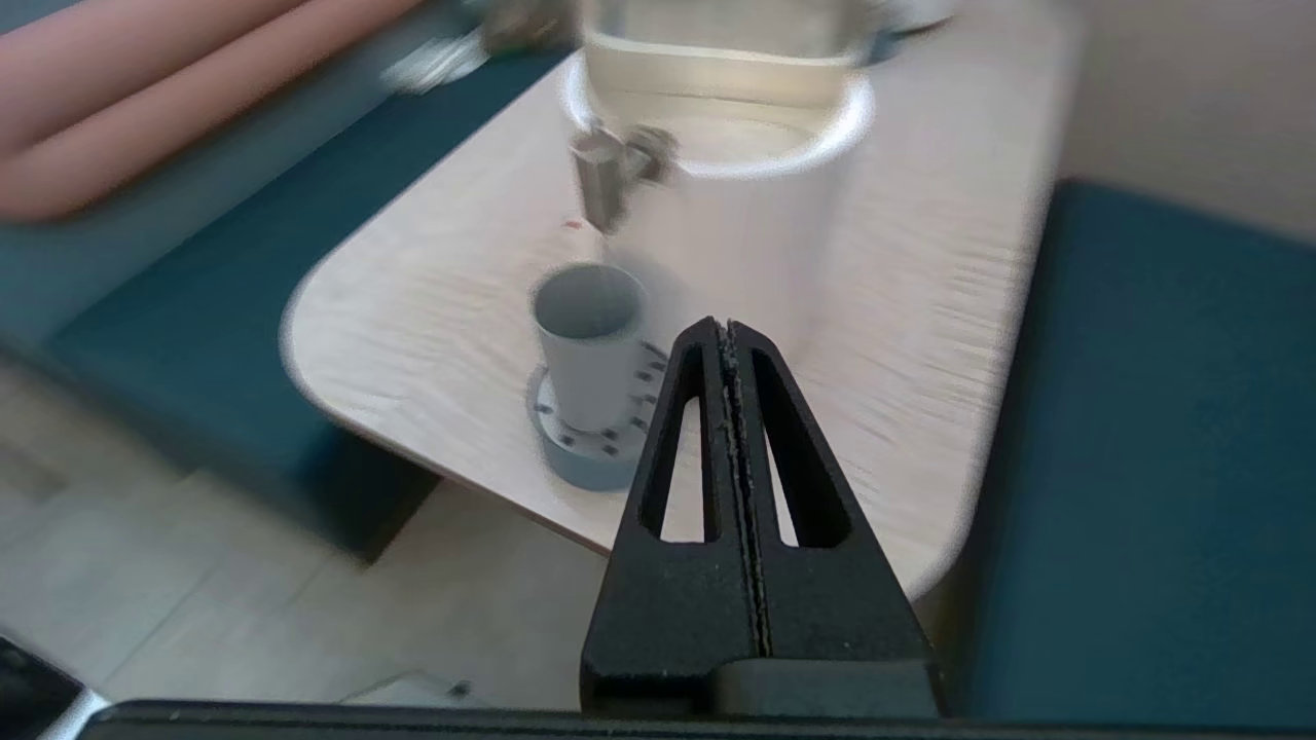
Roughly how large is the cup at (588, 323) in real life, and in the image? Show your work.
Actual span ≈ 12.4 cm
Edges: (588, 263), (588, 433)
Span in pixels = 433 - 263 = 170 px
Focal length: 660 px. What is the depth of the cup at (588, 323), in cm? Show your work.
Distance from the camera = focal length * actual span / span in pixels = 660 * 12.4 / 170 = 48.1 cm
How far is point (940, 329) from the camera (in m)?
0.629
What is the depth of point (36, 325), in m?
0.989
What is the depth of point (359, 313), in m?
0.641
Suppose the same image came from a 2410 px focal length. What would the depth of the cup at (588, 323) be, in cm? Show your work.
Distance from the camera = focal length * actual span / span in pixels = 2410 * 12.4 / 170 = 175.8 cm
